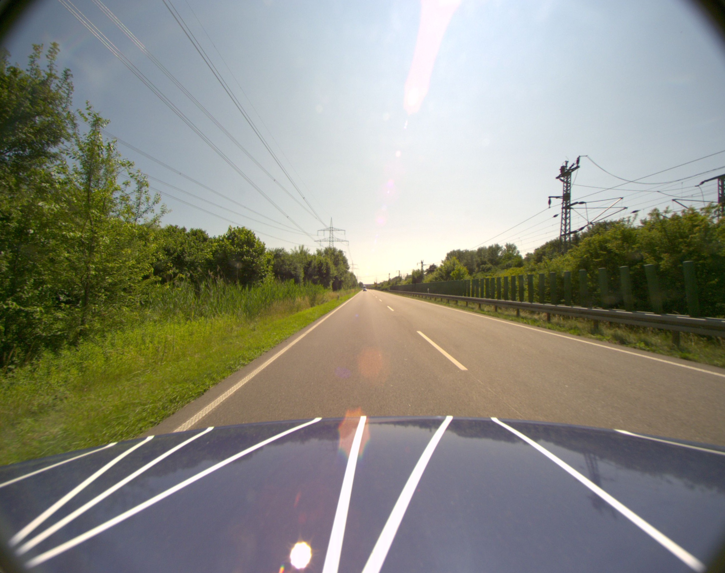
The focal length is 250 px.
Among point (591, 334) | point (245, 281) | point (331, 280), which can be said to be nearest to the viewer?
point (591, 334)

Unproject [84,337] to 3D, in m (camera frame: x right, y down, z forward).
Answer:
(-8.53, 1.48, 7.77)

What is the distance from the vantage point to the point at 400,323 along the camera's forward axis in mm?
11341

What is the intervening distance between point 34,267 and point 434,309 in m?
17.1

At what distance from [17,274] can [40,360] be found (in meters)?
2.22

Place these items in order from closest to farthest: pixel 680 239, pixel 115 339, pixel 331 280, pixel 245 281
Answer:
1. pixel 115 339
2. pixel 680 239
3. pixel 245 281
4. pixel 331 280

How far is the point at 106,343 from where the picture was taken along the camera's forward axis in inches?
280

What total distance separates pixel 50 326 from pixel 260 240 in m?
13.5

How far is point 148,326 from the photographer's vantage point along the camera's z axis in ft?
28.4

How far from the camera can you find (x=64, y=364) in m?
5.89

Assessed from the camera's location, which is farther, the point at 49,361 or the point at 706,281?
the point at 706,281

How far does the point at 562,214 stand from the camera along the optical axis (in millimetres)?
20936

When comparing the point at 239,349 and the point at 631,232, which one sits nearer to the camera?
the point at 239,349

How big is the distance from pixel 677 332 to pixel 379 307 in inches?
630

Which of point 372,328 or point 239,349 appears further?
point 372,328

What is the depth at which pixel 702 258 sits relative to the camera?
24.7 ft

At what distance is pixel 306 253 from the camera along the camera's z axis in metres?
40.9

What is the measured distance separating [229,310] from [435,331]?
989cm

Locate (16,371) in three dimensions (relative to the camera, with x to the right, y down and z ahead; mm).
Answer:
(-7975, 1889, 5844)

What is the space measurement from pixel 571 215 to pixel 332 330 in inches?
874

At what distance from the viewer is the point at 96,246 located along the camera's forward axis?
768cm

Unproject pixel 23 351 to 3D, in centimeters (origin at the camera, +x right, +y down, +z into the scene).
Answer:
(-771, 139, 576)

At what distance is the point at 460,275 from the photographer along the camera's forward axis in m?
27.5
